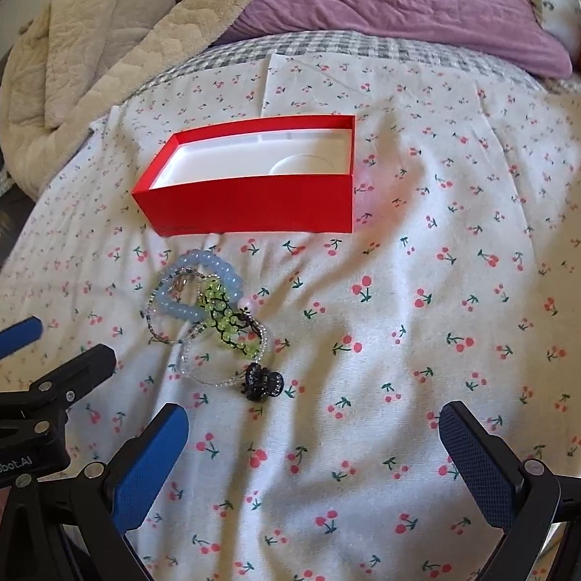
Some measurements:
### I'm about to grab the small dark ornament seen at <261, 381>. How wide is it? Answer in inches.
Approx. 1.0 in.

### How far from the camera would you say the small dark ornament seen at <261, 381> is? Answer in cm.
Approx. 17.8 cm.

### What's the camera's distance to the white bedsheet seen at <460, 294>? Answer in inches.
Approx. 7.7 in.

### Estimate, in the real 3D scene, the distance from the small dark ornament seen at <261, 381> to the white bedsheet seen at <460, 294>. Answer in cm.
Approx. 14.7 cm.

